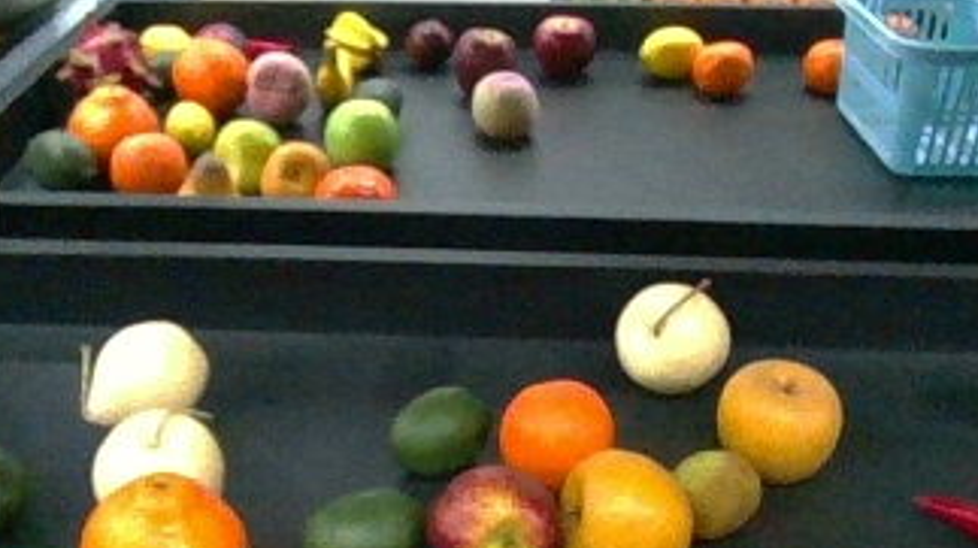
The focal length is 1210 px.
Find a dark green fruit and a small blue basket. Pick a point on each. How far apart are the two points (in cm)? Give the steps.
Dark green fruit: at (437, 434), depth ≈ 84.0 cm
Small blue basket: at (949, 59), depth ≈ 131.6 cm
Offset in the image plane ≈ 68.2 cm
Depth offset = 131.6 - 84.0 = 47.6 cm
Total distance = sqrt(offset in the image plane^2 + depth offset^2) = sqrt(68.2^2 + 47.6^2) = 83.2 cm
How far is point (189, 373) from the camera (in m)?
0.90
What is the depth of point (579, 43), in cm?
167.2
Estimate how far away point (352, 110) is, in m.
1.36
